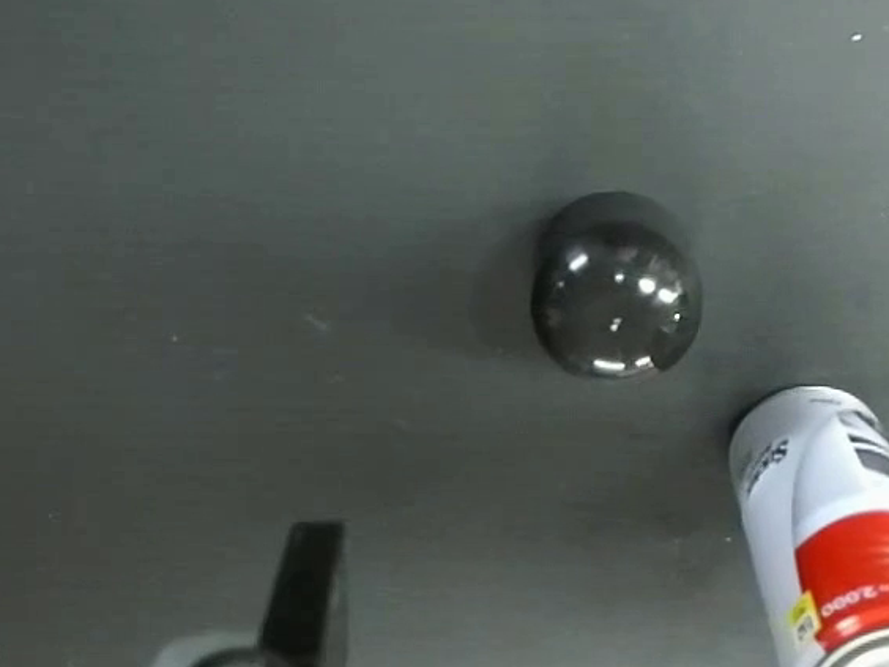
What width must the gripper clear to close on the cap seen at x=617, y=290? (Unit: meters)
0.050 meters
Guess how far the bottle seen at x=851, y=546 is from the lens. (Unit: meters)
0.302 meters
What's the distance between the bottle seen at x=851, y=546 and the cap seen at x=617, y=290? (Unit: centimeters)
9.9 centimeters
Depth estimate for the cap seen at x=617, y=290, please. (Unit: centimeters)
34.1 centimeters
